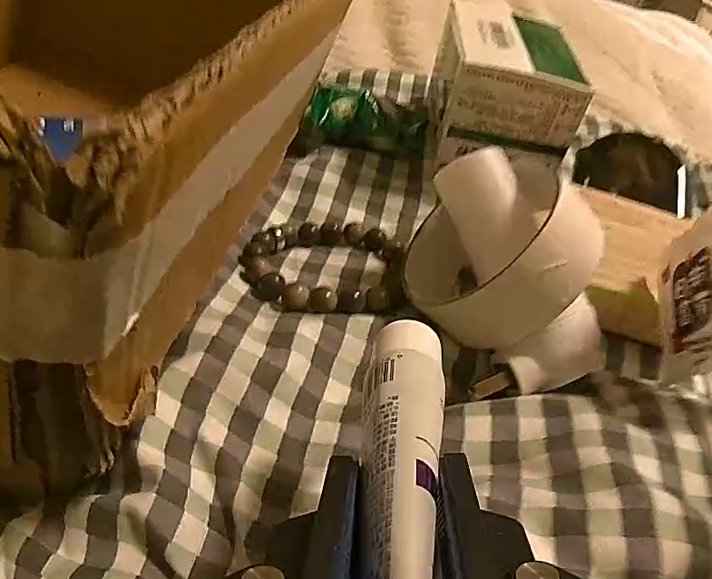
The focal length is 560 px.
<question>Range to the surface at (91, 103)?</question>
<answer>Somewhere near 0.312 m.</answer>
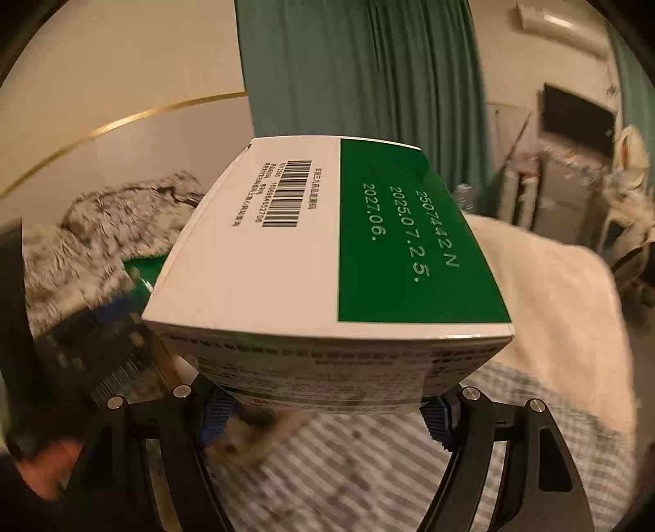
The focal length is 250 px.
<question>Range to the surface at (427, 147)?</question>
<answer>Somewhere near 2.008 m.</answer>
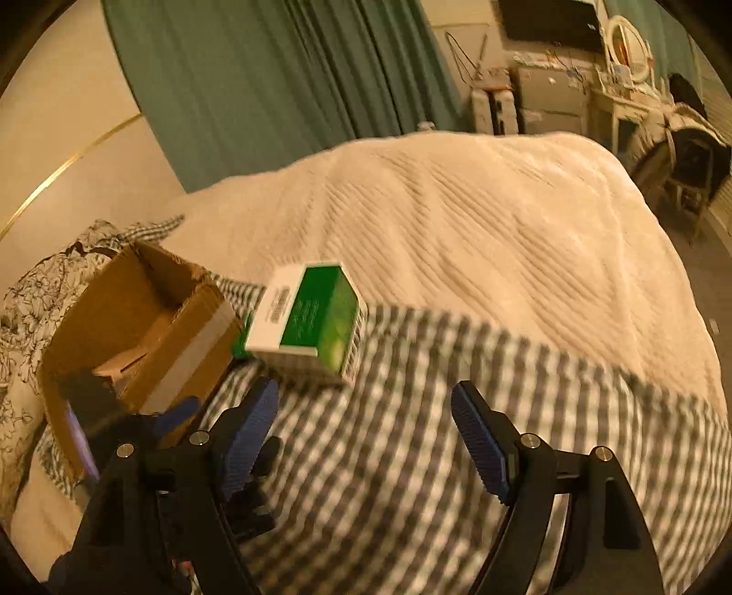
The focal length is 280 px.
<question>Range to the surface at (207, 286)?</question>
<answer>Somewhere near 0.249 m.</answer>
